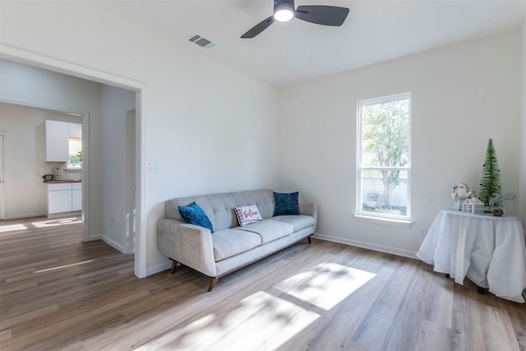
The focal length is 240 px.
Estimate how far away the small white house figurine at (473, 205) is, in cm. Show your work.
Edge pixels: (461, 205), (483, 205)
True size ≈ 24.8 cm
Size in pixels = 483 − 461 = 22 px
Distance = focal length × true size / size in pixels = 240 × 24.8 / 22 = 270.5 cm
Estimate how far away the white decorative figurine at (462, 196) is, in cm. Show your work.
Edge pixels: (460, 183), (460, 210)
True size ≈ 32.0 cm
Size in pixels = 210 − 183 = 27 px
Distance = focal length × true size / size in pixels = 240 × 32.0 / 27 = 284.4 cm
